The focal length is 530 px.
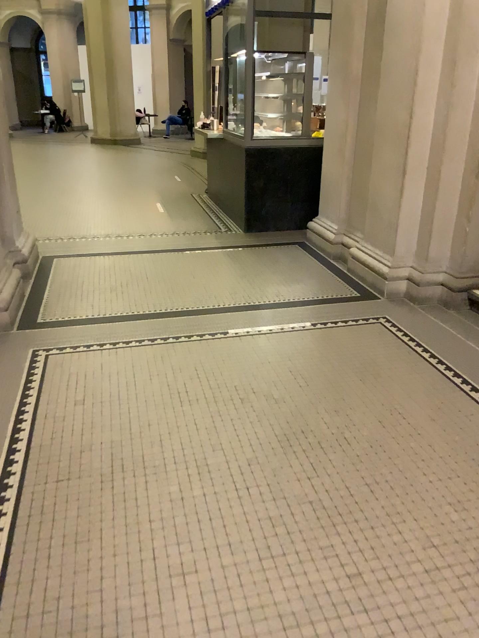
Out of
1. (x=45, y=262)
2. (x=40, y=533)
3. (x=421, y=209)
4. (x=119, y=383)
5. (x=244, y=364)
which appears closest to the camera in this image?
(x=40, y=533)

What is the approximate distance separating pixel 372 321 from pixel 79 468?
229cm

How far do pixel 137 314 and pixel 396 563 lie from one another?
98.6 inches

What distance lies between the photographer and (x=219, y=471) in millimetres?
2238

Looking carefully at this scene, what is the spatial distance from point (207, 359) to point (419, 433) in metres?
1.28

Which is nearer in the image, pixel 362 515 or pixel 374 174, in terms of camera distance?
pixel 362 515

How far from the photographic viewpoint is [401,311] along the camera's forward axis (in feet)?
12.9

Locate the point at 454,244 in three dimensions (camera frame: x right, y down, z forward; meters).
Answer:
(1.58, -0.50, 3.90)

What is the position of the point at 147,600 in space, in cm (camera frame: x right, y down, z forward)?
(-28, 90, 165)

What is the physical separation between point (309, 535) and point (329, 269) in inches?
126

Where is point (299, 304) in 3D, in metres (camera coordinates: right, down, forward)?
(0.46, -0.06, 4.01)

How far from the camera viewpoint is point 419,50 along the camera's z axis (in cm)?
357

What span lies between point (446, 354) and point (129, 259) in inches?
116

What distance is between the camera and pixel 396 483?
2188 millimetres

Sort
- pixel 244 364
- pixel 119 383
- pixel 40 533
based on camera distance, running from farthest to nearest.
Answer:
pixel 244 364
pixel 119 383
pixel 40 533

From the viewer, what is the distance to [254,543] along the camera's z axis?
188 centimetres

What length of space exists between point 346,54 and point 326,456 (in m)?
4.01

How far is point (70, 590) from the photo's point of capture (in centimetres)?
169

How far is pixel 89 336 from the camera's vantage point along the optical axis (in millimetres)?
3475

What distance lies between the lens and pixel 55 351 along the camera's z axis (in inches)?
129

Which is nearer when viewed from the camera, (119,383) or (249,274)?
(119,383)

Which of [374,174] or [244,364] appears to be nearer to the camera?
[244,364]

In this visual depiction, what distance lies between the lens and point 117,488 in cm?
214
